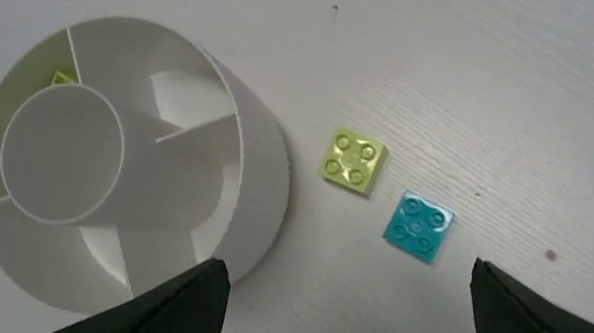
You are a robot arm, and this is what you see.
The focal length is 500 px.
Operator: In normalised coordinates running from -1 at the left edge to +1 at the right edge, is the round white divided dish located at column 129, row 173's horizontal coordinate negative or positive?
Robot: negative
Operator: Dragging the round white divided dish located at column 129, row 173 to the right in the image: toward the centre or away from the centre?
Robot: toward the centre
